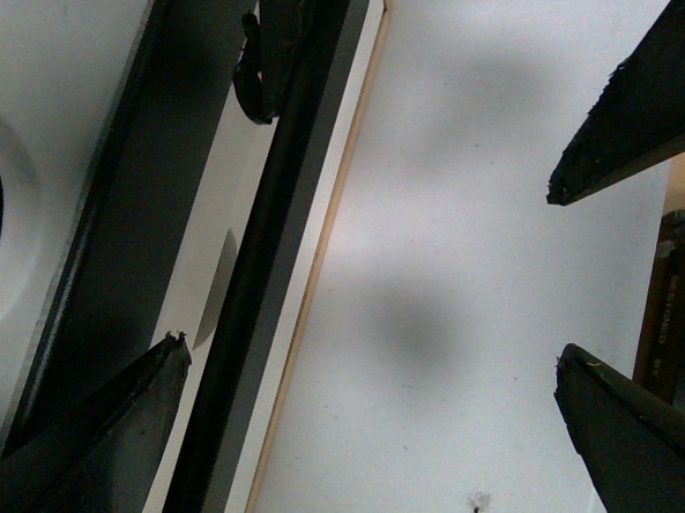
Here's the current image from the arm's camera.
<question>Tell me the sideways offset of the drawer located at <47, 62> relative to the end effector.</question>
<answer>Should be 0.052 meters to the left.</answer>
